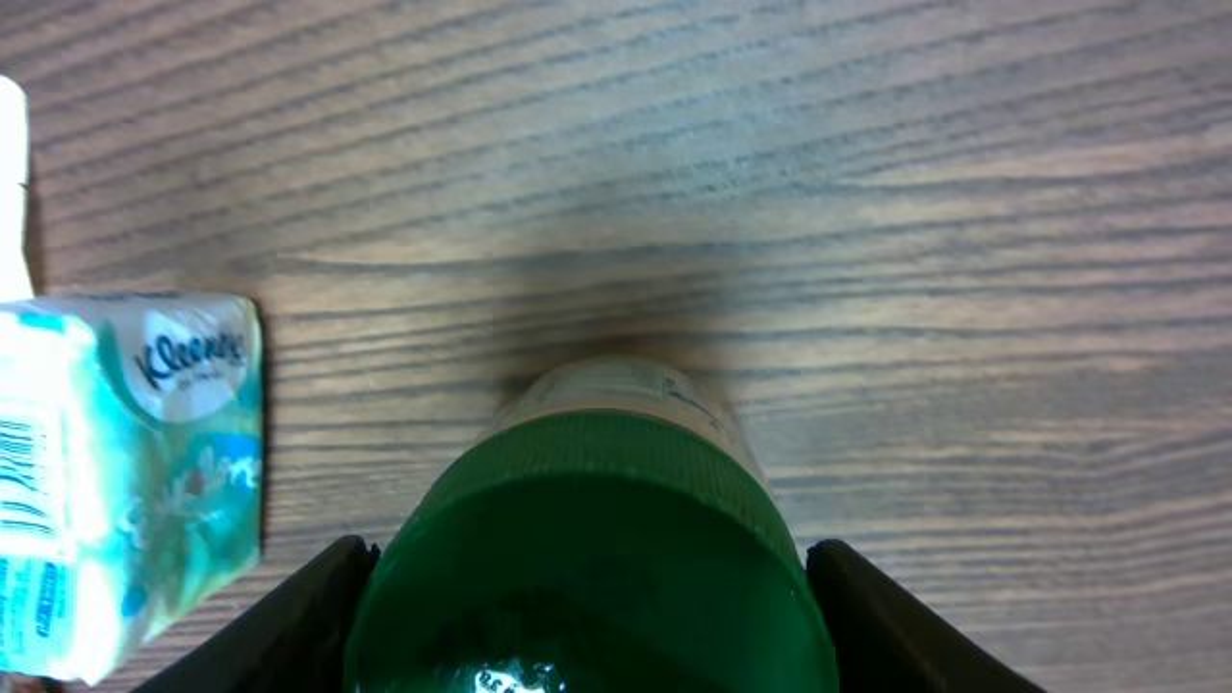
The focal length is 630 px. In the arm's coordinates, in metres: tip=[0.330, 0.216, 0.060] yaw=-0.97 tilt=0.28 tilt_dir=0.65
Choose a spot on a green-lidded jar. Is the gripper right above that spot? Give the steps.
Green-lidded jar: at (588, 570)
Going straight down, the gripper lands at: (609, 572)
Gap right in the image ≈ -0.002 m
Gap up in the image ≈ 0.013 m
Image right, in the arm's axes = (cos(yaw), sin(yaw)) = (cos(-0.97), sin(-0.97)) = (0.565, -0.825)
Image up, in the arm's axes = (-sin(yaw), cos(yaw)) = (0.825, 0.565)
Move = gap right × image right + gap up × image up = -0.002 × (0.565, -0.825) + 0.013 × (0.825, 0.565) = (0.010, 0.009) m
Goal = tip + move = (0.330, 0.216) + (0.010, 0.009) = (0.340, 0.225) m
Length of the move = √(0.010² + 0.009²) = 0.013 m
Lined up (within 0.02 m)? 0.013 < 0.02, so yes
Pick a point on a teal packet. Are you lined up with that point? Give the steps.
Teal packet: at (129, 368)
Going straight down, the gripper lands at: (609, 572)
Gap right in the image ≈ -0.094 m
Gap up in the image ≈ 0.026 m
Image right, in the arm's axes = (cos(yaw), sin(yaw)) = (cos(-0.97), sin(-0.97)) = (0.565, -0.825)
Image up, in the arm's axes = (-sin(yaw), cos(yaw)) = (0.825, 0.565)
Move = gap right × image right + gap up × image up = -0.094 × (0.565, -0.825) + 0.026 × (0.825, 0.565) = (-0.032, 0.092) m
Goal = tip + move = (0.330, 0.216) + (-0.032, 0.092) = (0.298, 0.308) m
Length of the move = √((-0.032)² + 0.092²) = 0.097 m
Lined up (within 0.02 m)? 0.097 ≥ 0.02, so no
